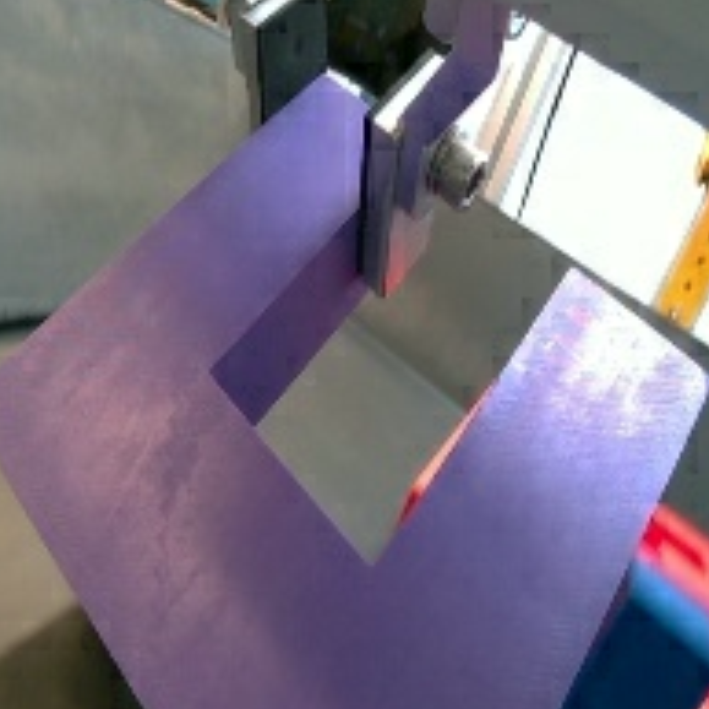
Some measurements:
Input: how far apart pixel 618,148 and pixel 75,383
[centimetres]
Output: 124.5
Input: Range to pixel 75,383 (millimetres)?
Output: 154
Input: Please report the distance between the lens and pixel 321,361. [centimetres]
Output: 49.8
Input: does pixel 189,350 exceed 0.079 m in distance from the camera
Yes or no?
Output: Yes
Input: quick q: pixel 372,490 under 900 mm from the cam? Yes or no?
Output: Yes
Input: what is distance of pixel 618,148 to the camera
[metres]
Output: 1.191
